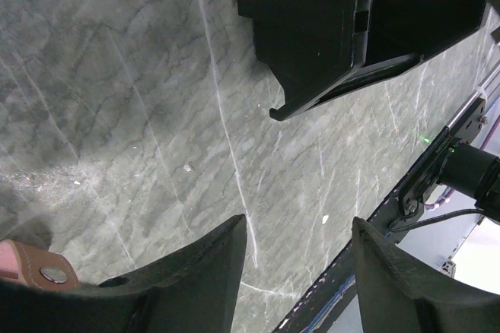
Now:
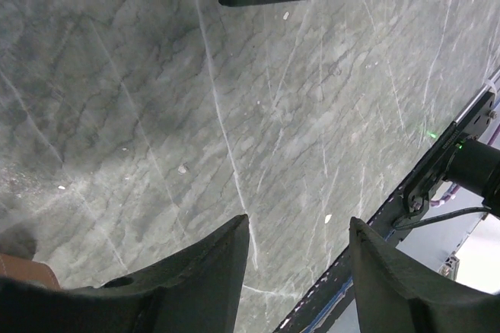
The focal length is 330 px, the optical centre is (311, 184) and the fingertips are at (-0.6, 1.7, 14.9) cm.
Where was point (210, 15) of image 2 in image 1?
[215, 24]
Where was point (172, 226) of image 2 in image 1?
[177, 223]
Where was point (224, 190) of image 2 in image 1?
[226, 189]
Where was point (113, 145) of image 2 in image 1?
[124, 144]
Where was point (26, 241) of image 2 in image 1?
[42, 233]
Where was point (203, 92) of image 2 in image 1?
[208, 95]
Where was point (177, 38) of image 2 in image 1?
[185, 45]
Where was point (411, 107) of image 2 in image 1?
[404, 112]
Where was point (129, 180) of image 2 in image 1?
[138, 177]
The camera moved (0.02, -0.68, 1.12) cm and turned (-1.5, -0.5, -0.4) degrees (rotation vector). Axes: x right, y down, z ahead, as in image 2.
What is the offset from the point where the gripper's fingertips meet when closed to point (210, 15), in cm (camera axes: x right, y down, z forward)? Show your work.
Match in image 1: (215, 24)
Lens distortion: small
With the camera's turn undone = (215, 24) rotated by (1.5, 0.5, 0.4) degrees = (218, 13)
Disparity in x = 218 - 210 = 8 px, too small to triangulate
Depth by eye: about 14.7 cm
Right of the camera = (x - centre x) * depth / focal length = (210 - 311) * 14.7 / 330 = -4.5 cm
Down from the camera = (y - centre y) * depth / focal length = (15 - 184) * 14.7 / 330 = -7.5 cm
Offset = (right, down, depth) - fingertips = (-4.5, -7.5, 14.7) - (-0.6, 1.7, 14.9) = (-3.9, -9.2, -0.2) cm
Between the fingers? no
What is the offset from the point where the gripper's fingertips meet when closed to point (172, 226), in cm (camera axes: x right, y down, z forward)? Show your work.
Match in image 1: (177, 223)
Lens distortion: small
With the camera's turn undone = (177, 223) rotated by (1.5, 0.5, 0.4) degrees = (180, 213)
Disparity in y = 213 - 226 = -13 px
Pixels from centre = 213 - 184 = 29 px
Depth = (focal length * move down - pixels from centre * move ahead) / disparity = (330 * (-0.68) - 29 * 1.12) / (-13) = (-224.4 - 32.48) / (-13) = -256.88 / (-13) = 19.8 cm
Right of the camera = (x - centre x) * depth / focal length = (172 - 311) * 19.8 / 330 = -8.3 cm
Down from the camera = (y - centre y) * depth / focal length = (226 - 184) * 19.8 / 330 = 2.5 cm
Offset = (right, down, depth) - fingertips = (-8.3, 2.5, 19.8) - (-0.6, 1.7, 14.9) = (-7.7, 0.8, 4.9) cm
Between the fingers? no
